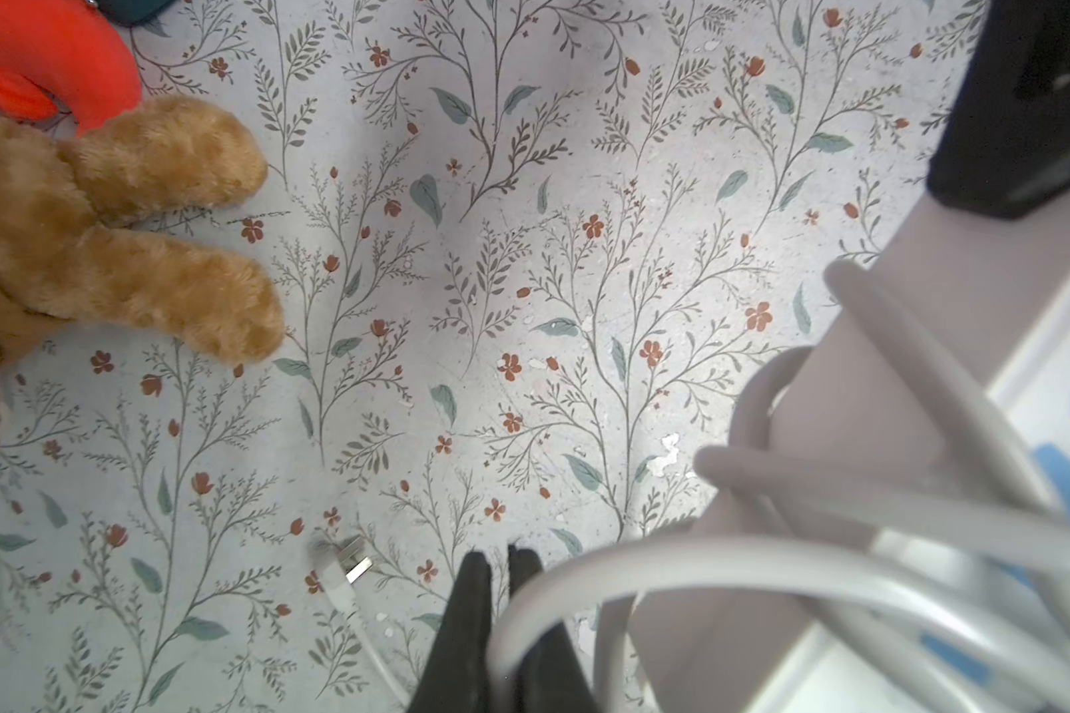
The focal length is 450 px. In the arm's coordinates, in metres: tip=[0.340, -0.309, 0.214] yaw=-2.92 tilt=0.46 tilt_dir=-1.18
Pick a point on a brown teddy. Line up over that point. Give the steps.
Brown teddy: pixel (16, 261)
Spot straight below the gripper: (537, 391)
Gap right in the image ~ -0.252 m
Gap up in the image ~ 0.075 m
Image right, in the arm's axes = (cos(yaw), sin(yaw)) = (cos(-2.92), sin(-2.92)) = (-0.976, -0.220)
Image up, in the arm's axes = (-sin(yaw), cos(yaw)) = (0.220, -0.976)
Move = gap right * image right + gap up * image up = -0.252 * (-0.976, -0.220) + 0.075 * (0.220, -0.976) = (0.262, -0.018) m
Target = tip + move = (0.340, -0.309) + (0.262, -0.018) = (0.602, -0.327) m
Length of the move = sqrt(0.262**2 + (-0.018)**2) = 0.263 m
Lined up already (within 0.02 m)? 0.263 >= 0.02, so no
